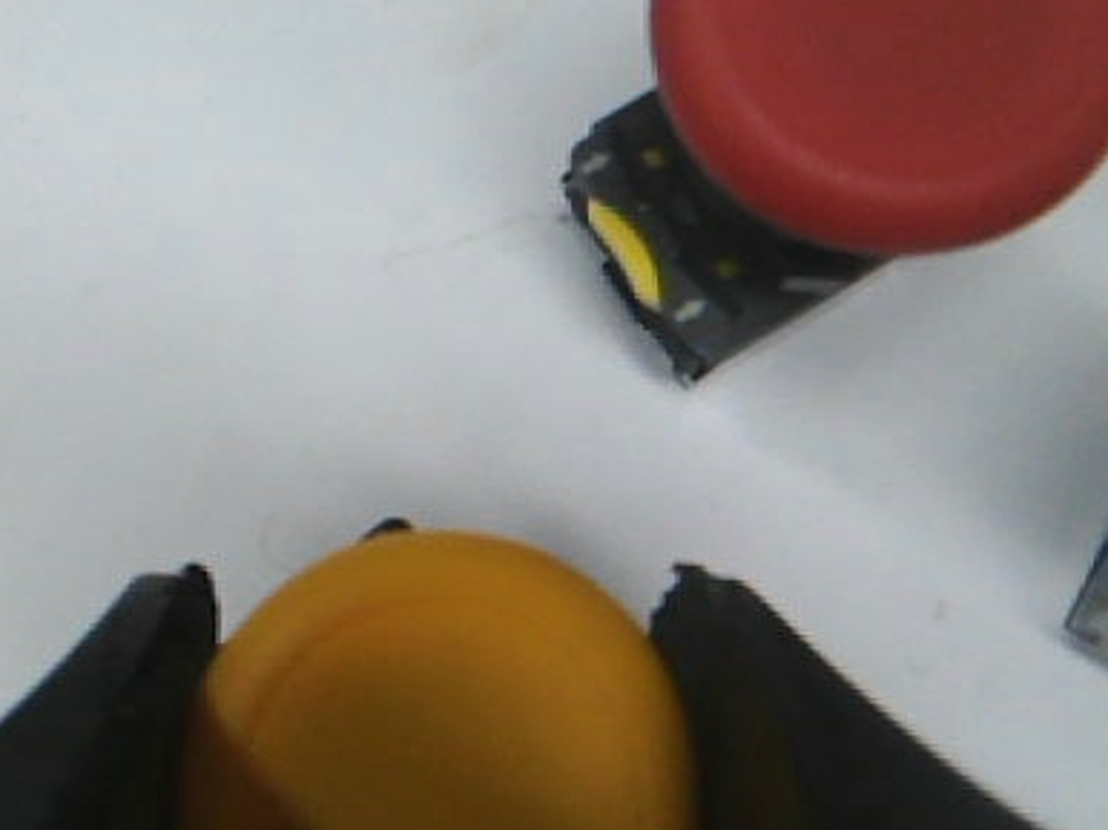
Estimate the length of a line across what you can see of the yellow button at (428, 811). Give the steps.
True size: about 3.8 cm
Endpoints: (182, 811), (690, 811)
Size in pixels = 690 - 182 = 508 px
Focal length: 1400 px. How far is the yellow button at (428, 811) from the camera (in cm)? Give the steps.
Distance from the camera = focal length * true size / size in pixels = 1400 * 3.8 / 508 = 10.5 cm
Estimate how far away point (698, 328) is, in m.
0.144
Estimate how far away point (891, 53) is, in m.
0.110
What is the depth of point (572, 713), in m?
0.104
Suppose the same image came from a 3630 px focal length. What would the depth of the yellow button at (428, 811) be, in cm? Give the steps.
Distance from the camera = focal length * true size / size in pixels = 3630 * 3.8 / 508 = 27.2 cm
